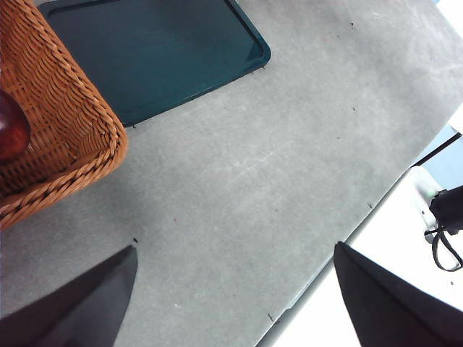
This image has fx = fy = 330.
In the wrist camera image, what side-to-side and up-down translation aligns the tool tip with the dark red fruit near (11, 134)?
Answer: Getting the TCP in line with the dark red fruit near (11, 134) takes 17.1 cm left and 1.2 cm up.
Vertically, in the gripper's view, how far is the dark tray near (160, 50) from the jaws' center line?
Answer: In the wrist view, the vertical jog that puts the tool tip in line with the dark tray near (160, 50) is 7.1 cm up.
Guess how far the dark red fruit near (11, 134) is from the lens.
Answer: The dark red fruit near (11, 134) has a depth from the camera of 24.8 cm.
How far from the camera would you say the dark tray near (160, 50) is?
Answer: The depth of the dark tray near (160, 50) is 40.3 cm.
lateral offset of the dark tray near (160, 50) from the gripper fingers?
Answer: The TCP must translate sideways to align with the dark tray near (160, 50), by 9.5 cm left.
